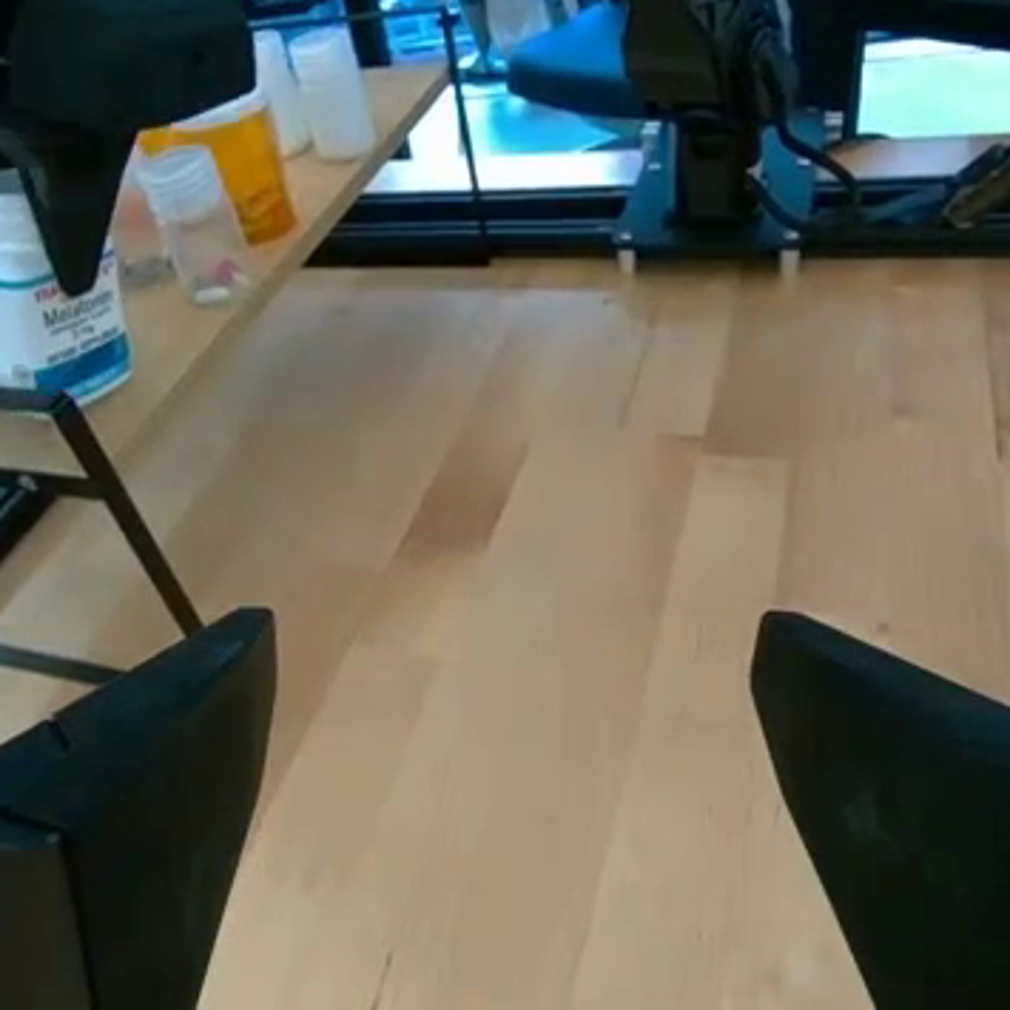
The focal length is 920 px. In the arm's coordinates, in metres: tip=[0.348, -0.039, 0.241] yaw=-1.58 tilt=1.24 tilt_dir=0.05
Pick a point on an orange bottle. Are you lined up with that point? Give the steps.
Orange bottle: at (234, 129)
Spot straight below the gripper: below the image
Error right in the image ~ -0.105 m
Error up in the image ~ 0.353 m
Image right, in the arm's axes = (cos(yaw), sin(yaw)) = (cos(-1.58), sin(-1.58)) = (-0.009, -1.000)
Image up, in the arm's axes = (-sin(yaw), cos(yaw)) = (1.000, -0.009)
Move = error right * image right + error up * image up = -0.105 * (-0.009, -1.000) + 0.353 * (1.000, -0.009) = (0.354, 0.102) m
New position = tip + move = (0.348, -0.039) + (0.354, 0.102) = (0.702, 0.063) m
Length of the move = sqrt(0.354**2 + 0.102**2) = 0.368 m
Lined up (within 0.02 m)? 0.368 >= 0.02, so no
